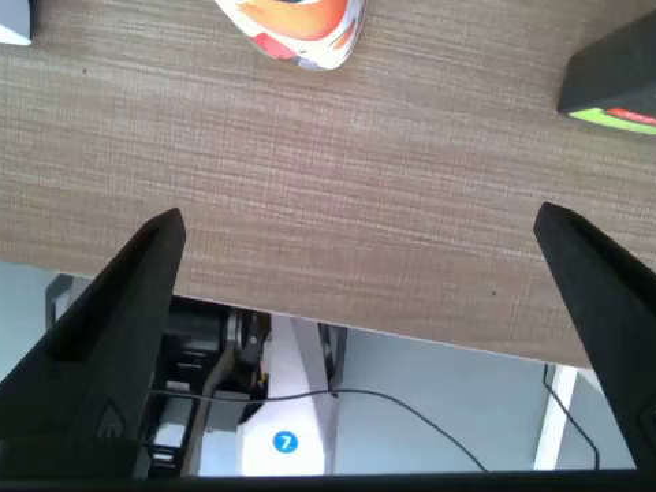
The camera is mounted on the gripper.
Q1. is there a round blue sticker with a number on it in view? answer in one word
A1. yes

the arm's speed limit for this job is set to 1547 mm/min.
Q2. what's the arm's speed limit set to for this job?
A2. it's set to 1547 mm/min.

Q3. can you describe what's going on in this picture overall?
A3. two black gripper fingers are spread apart over a brown surface with a woven or wood-like pattern. a colourful orange, red and white item is partly visible at the top, and a dark object with green and red on it sits at the right. below the edge of the surface there's some black and white equipment, a thin dark cable and a pale grey floor.

Q4. Would you say the point at x=623, y=212 or the point at x=597, y=271 is farther from the camera?
A4. the point at x=623, y=212

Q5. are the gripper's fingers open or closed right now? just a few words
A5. open, holding nothing

Q6. what depth is the tabletop located at x=336, y=178 at
Answer in centimeters.
A6. 27.3 centimetres

